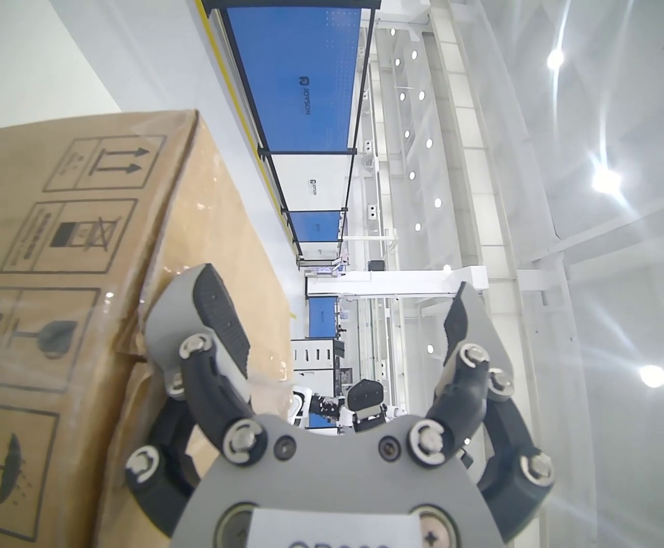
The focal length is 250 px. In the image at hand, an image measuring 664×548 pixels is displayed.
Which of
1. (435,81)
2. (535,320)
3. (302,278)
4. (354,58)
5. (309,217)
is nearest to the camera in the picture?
(354,58)

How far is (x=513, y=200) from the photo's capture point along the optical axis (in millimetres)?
6648

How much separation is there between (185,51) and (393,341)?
8912 millimetres

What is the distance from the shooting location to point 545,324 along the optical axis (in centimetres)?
538.3

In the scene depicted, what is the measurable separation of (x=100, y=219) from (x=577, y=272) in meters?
6.36

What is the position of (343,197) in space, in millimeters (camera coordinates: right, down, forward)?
(74, -1191, 3845)

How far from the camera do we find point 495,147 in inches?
288.25

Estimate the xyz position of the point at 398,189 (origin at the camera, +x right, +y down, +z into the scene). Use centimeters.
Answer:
(225.3, -319.9, 936.4)

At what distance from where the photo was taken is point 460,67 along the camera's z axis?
27.096ft

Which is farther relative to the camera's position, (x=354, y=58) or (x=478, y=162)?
(x=478, y=162)

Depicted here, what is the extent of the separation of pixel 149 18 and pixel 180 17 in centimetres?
33.7

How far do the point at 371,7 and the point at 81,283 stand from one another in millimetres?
2319

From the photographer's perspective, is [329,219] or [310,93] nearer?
[310,93]

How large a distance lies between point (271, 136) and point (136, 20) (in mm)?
1794

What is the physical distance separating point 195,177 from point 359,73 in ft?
9.52

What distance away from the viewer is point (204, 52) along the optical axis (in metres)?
1.53

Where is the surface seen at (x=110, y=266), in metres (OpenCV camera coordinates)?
(-0.077, -0.003, 0.080)

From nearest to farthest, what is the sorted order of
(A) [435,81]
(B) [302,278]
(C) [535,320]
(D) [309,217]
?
(D) [309,217]
(C) [535,320]
(B) [302,278]
(A) [435,81]

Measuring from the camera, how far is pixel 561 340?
15.872 ft

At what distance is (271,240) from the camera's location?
12.112ft

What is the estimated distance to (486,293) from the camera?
671.0 centimetres

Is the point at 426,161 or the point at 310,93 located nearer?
the point at 310,93

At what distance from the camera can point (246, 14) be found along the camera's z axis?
1577 mm
